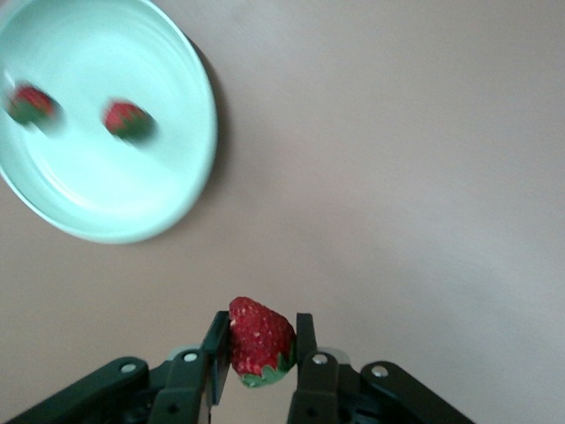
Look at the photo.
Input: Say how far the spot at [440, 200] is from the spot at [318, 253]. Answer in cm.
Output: 11.1 centimetres.
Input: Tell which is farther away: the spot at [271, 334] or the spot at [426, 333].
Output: The spot at [426, 333].
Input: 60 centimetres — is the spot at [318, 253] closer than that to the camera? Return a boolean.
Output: True
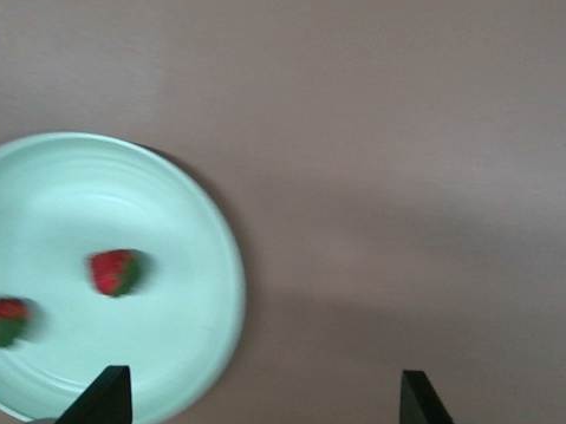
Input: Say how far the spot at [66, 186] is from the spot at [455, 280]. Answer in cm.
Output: 27.5 centimetres.
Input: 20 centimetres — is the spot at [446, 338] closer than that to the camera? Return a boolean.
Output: False
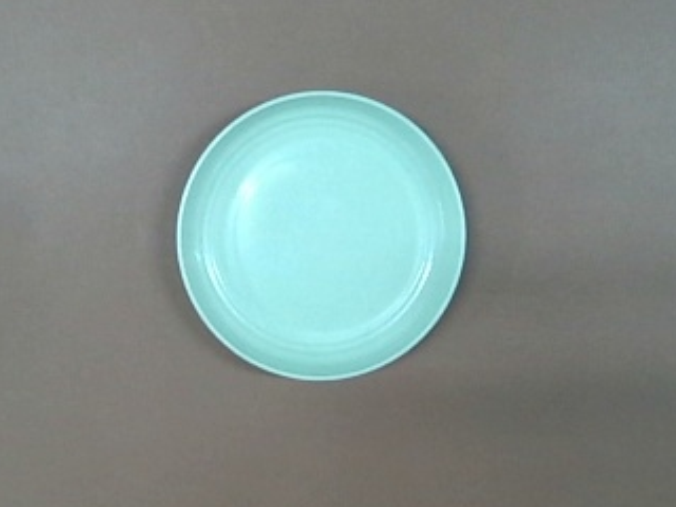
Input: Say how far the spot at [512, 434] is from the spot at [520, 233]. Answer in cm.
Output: 14.9 centimetres.
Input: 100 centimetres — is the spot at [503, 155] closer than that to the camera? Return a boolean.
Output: True
